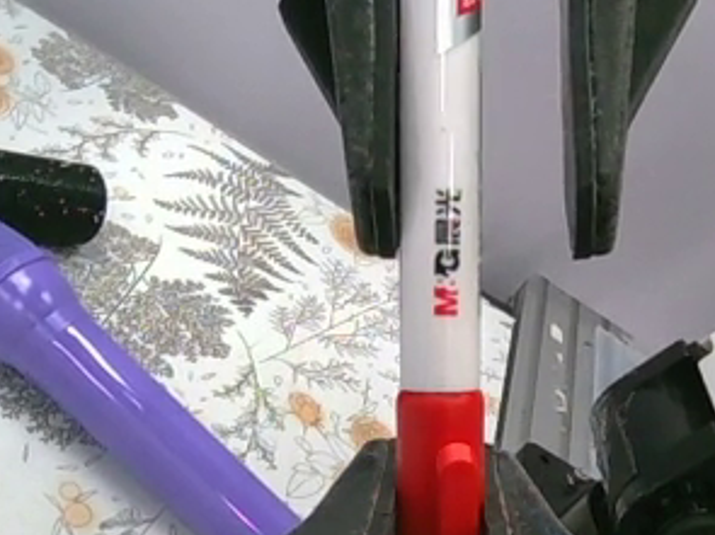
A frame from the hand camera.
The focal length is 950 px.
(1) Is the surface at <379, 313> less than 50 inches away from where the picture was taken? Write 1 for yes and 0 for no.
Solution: 1
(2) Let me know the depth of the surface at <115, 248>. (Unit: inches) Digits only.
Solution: 19.8
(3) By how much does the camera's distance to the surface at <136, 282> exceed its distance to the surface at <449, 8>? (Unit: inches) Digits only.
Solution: 14.9
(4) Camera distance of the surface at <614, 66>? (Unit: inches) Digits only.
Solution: 4.5
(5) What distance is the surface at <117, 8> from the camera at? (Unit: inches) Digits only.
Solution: 26.4
